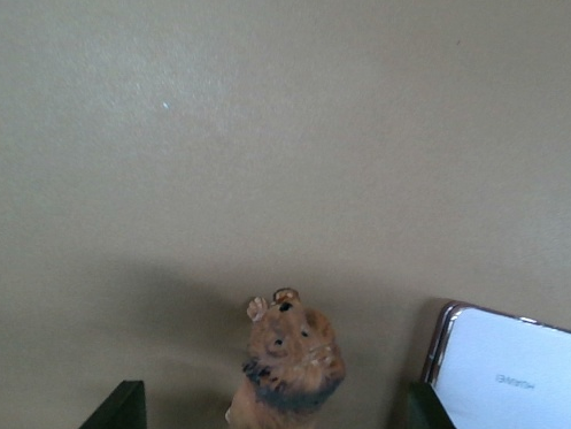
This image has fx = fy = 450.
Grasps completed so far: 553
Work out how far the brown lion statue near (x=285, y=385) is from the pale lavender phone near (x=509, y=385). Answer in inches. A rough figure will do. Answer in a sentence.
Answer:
Measured point to point, the brown lion statue near (x=285, y=385) and the pale lavender phone near (x=509, y=385) are 5 inches apart.
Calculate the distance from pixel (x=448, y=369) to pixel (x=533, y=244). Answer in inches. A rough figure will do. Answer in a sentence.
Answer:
Taking depth into account, pixel (x=448, y=369) and pixel (x=533, y=244) are 3 inches apart.
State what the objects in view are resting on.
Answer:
The brown animal figurine and the phone are both on a plain tan surface.
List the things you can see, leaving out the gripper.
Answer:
brown animal figurine, pale phone, tan surface
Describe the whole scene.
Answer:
A small brown animal figurine with a dark mane-like band stands on a plain tan surface near the bottom of the view. To its right is a pale phone, partly cut off by the edge of the photo. The dark tips of the gripper show at the bottom edge, and soft shadows fall on the surface.
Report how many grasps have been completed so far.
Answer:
553 grasps
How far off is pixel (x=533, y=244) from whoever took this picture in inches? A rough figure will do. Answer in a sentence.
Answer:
The distance between the lens and pixel (x=533, y=244) is 8 inches.
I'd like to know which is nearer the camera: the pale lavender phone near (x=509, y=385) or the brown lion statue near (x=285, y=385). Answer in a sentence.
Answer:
In this photo, of the pale lavender phone near (x=509, y=385) and the brown lion statue near (x=285, y=385), the one closer to the camera is the brown lion statue.
